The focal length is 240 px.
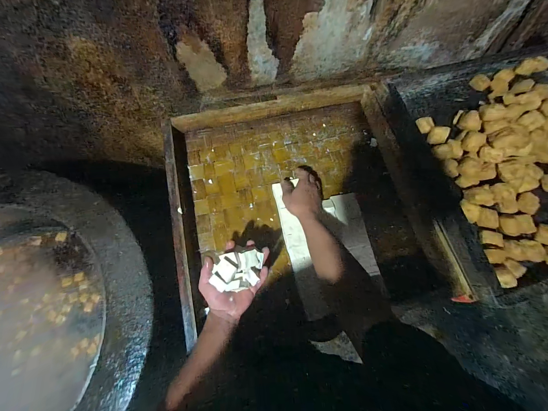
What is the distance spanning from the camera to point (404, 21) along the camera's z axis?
2.915 ft

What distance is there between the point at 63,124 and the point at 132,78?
345 millimetres

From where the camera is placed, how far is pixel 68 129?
37.22 inches

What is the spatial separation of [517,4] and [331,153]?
1.035m

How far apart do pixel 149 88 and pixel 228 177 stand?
1.921 ft

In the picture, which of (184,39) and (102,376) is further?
(184,39)

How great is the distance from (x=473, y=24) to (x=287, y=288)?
1.257 metres

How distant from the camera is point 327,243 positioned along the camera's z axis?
47.4cm

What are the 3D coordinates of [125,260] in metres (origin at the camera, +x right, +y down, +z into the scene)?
(-0.475, 0.175, 0.756)

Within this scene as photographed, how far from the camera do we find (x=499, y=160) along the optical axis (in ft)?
1.885

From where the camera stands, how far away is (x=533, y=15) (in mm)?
893

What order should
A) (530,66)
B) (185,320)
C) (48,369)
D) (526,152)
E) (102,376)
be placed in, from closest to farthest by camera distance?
(185,320), (526,152), (102,376), (530,66), (48,369)

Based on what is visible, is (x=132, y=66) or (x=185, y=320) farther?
(x=132, y=66)

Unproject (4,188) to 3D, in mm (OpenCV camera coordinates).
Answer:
(-995, -65, 873)

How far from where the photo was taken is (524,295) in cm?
48.0

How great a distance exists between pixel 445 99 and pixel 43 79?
128.3cm

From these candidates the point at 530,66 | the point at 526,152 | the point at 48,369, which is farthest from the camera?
the point at 48,369

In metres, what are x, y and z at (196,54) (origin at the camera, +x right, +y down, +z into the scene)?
(-0.272, -0.532, 0.832)

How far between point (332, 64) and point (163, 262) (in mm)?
1009

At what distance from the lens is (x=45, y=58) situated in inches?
28.93

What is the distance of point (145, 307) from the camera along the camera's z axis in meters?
0.710

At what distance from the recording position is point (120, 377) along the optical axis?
0.639 metres
